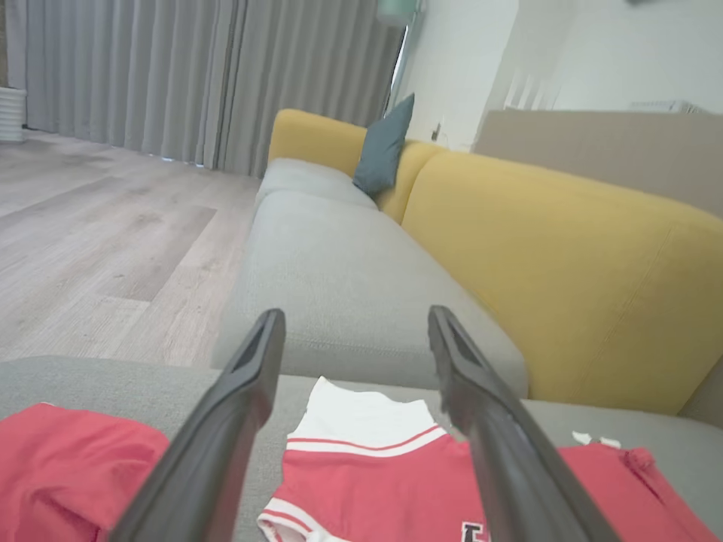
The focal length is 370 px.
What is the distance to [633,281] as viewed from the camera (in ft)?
1.959

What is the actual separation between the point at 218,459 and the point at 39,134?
4.000 metres

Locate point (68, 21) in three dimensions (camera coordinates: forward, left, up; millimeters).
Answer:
(2802, 2301, 1973)

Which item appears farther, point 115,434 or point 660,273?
point 660,273

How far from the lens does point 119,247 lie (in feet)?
4.686

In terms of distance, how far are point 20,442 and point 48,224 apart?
163.1cm

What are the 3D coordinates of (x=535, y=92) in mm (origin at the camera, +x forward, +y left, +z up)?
(1722, -802, 820)

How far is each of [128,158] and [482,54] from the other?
2658mm

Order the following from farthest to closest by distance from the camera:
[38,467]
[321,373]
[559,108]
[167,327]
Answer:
[559,108], [167,327], [321,373], [38,467]

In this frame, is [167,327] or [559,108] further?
[559,108]

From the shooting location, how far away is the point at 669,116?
2.965 feet

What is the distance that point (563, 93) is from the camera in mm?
1641

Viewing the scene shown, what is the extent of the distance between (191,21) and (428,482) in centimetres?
374.7

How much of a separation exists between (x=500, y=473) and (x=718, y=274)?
0.768 metres

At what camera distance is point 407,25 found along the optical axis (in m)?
2.999

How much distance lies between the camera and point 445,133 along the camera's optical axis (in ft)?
7.014

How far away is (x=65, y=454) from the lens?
0.754 feet

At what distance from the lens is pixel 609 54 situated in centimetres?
143.3

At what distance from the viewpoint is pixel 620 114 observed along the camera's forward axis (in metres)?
1.048

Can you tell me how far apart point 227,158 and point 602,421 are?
3530 mm

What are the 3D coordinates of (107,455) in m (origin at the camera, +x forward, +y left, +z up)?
(0.213, 0.156, -0.113)

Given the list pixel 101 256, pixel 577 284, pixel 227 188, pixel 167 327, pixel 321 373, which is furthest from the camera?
pixel 227 188

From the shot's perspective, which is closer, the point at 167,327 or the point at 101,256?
the point at 167,327
